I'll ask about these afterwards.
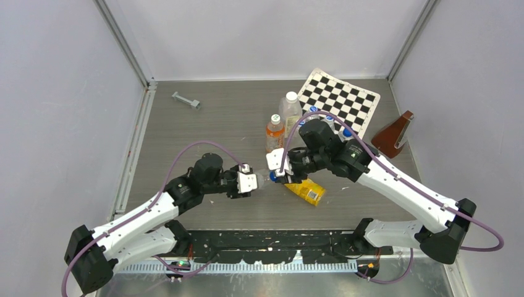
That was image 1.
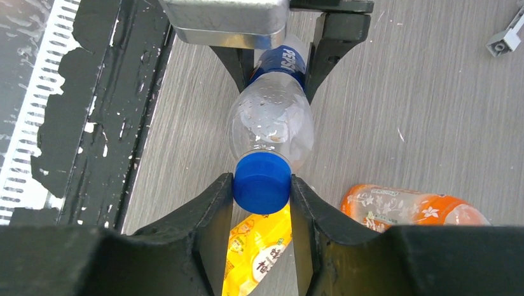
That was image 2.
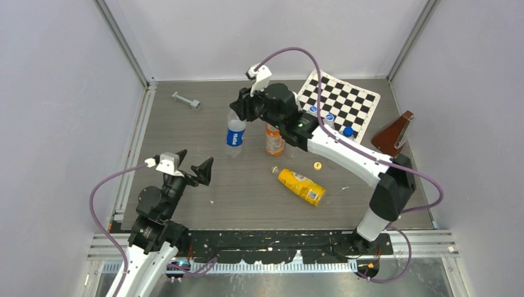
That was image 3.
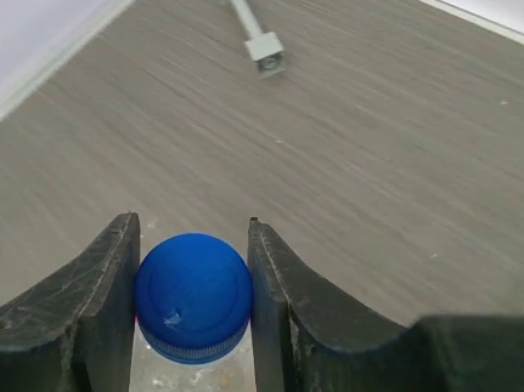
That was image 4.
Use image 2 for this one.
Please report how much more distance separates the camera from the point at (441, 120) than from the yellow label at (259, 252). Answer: around 14.3 centimeters
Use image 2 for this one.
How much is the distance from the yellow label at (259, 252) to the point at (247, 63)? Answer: around 22.1 centimeters
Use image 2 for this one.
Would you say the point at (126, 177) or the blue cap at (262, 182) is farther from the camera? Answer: the point at (126, 177)
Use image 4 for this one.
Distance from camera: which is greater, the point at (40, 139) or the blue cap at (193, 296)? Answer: the point at (40, 139)
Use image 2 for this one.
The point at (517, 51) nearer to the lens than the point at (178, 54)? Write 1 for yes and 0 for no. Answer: 0
